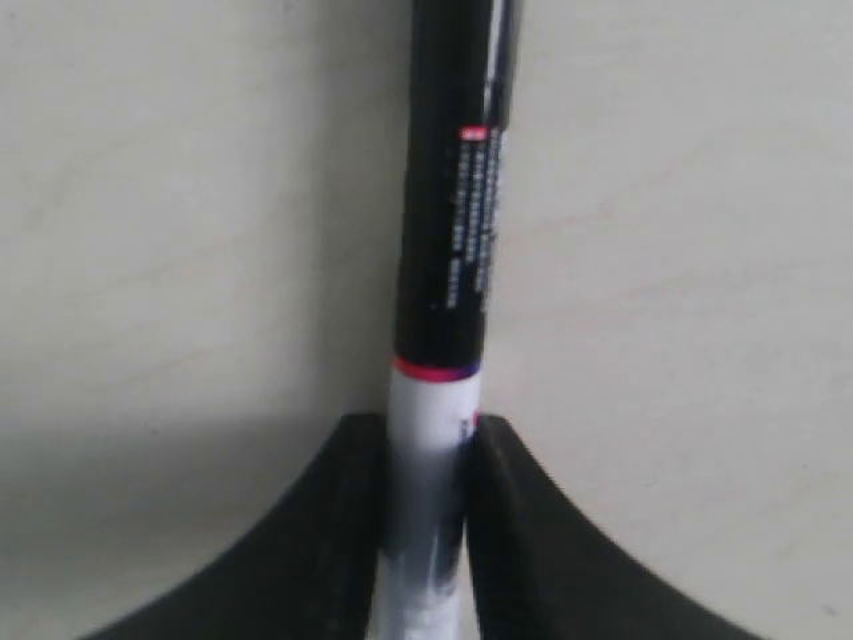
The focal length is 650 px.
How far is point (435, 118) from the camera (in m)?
0.09
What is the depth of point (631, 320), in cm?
11.2
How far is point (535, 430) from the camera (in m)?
0.12
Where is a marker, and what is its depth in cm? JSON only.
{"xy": [463, 39], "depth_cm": 8.5}
